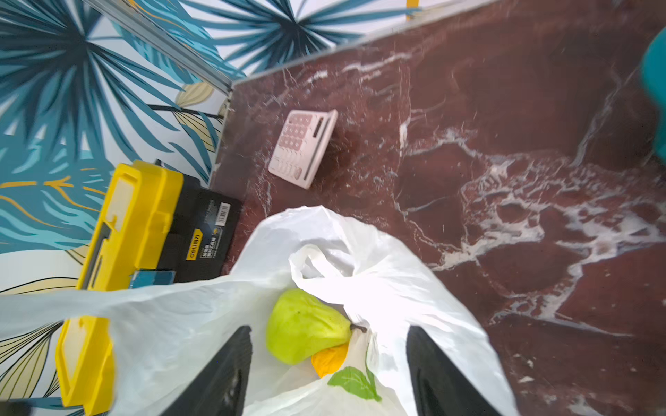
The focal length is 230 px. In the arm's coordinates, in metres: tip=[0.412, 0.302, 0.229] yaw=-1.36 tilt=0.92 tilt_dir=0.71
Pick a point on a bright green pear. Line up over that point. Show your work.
Bright green pear: at (306, 326)
Going straight down, the gripper lands at: (400, 314)
Offset right in the picture ≈ -0.084 m
Offset up in the picture ≈ -0.014 m
Picture right, in the arm's axes = (cos(yaw), sin(yaw)) = (cos(-1.36), sin(-1.36)) = (0.209, -0.978)
Picture up, in the arm's axes = (-sin(yaw), cos(yaw)) = (0.978, 0.209)
Move = offset right × picture right + offset up × picture up = -0.084 × (0.209, -0.978) + (-0.014) × (0.978, 0.209) = (-0.031, 0.079) m
Target = tip + move = (0.412, 0.302) + (-0.031, 0.079) = (0.381, 0.381) m
Distance to move = √((-0.031)² + 0.079²) = 0.085 m
Lined up before the move (within 0.02 m)? 0.085 ≥ 0.02, so no
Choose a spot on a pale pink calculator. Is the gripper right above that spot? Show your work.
Pale pink calculator: at (302, 147)
Going straight down, the gripper lands at: (400, 314)
Offset right in the picture ≈ -0.165 m
Offset up in the picture ≈ 0.223 m
Picture right, in the arm's axes = (cos(yaw), sin(yaw)) = (cos(-1.36), sin(-1.36)) = (0.209, -0.978)
Picture up, in the arm's axes = (-sin(yaw), cos(yaw)) = (0.978, 0.209)
Move = offset right × picture right + offset up × picture up = -0.165 × (0.209, -0.978) + 0.223 × (0.978, 0.209) = (0.184, 0.208) m
Target = tip + move = (0.412, 0.302) + (0.184, 0.208) = (0.596, 0.510) m
Distance to move = √(0.184² + 0.208²) = 0.278 m
Lined up (within 0.02 m)? 0.278 ≥ 0.02, so no
